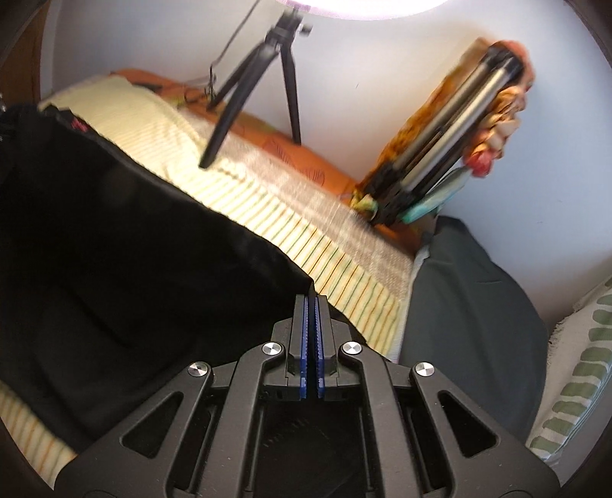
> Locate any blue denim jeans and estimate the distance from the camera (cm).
I don't see any blue denim jeans in this image.
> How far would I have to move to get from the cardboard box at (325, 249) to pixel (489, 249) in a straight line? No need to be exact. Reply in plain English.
I can't see the cardboard box here.
